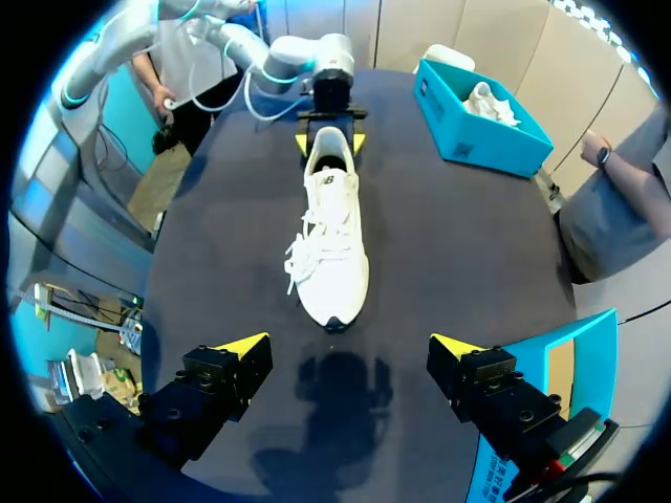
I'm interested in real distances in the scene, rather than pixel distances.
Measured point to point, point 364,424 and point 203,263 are thirty-eight centimetres apart.
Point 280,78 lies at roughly thirty-seven centimetres from the camera.
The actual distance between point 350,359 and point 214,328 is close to twenty-two centimetres.
